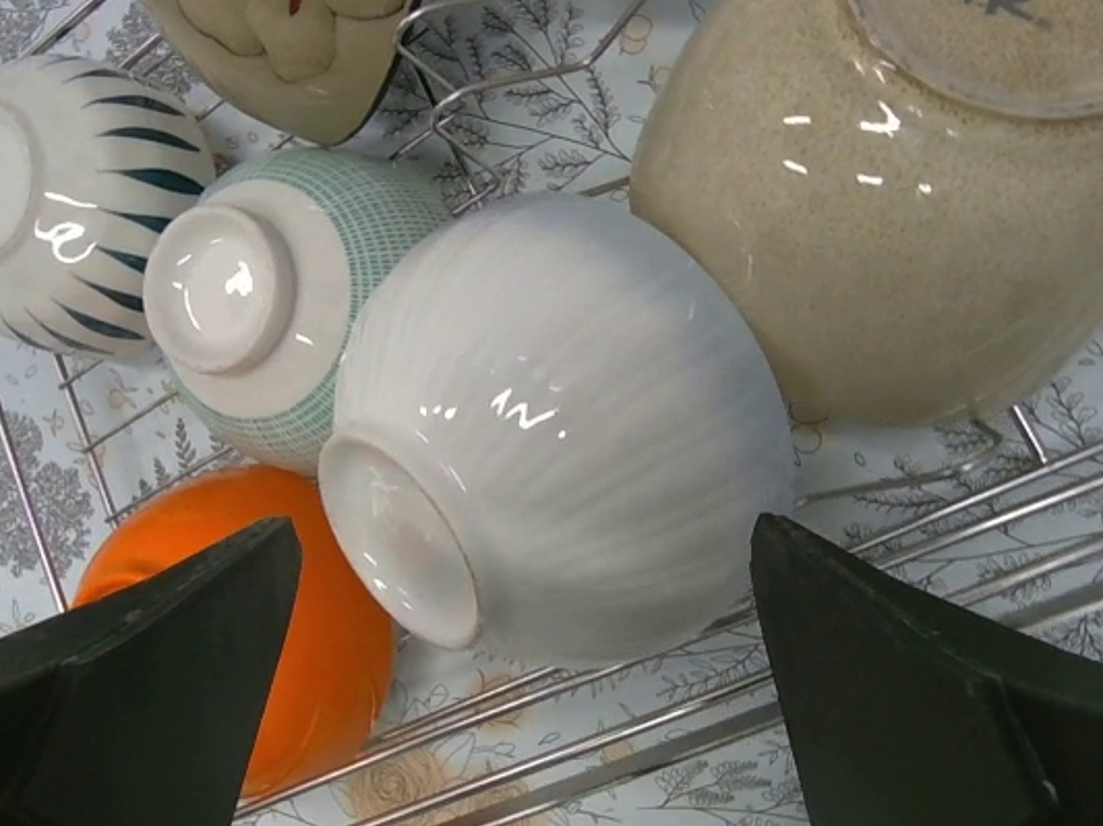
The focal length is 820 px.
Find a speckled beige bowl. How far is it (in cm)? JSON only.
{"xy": [903, 191], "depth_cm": 13.9}
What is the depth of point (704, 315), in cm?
16.1
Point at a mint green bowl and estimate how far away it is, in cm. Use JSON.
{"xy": [261, 319], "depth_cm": 22.3}
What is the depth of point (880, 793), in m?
0.09
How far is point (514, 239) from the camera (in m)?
0.17
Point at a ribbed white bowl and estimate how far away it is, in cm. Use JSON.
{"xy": [549, 421], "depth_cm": 15.1}
